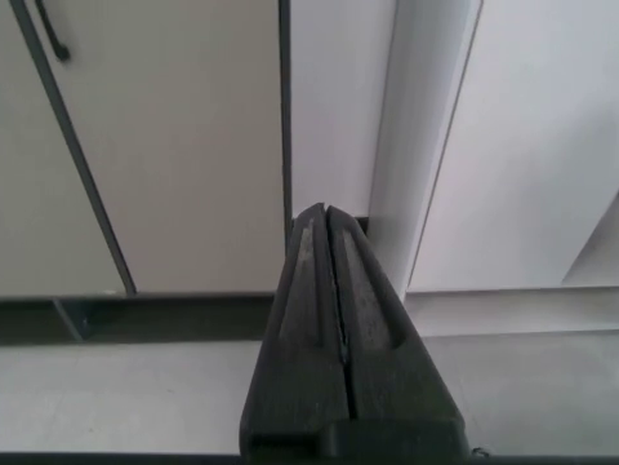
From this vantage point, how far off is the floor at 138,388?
66.1cm
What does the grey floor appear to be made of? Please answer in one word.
Concrete
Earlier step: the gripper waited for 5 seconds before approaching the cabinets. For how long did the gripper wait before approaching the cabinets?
5 seconds
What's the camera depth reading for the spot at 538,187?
55.0cm
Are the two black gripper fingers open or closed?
The two black gripper fingers are closed.
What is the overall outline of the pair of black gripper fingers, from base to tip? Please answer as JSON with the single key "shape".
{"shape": "tapered"}
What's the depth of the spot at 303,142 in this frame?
77.6cm
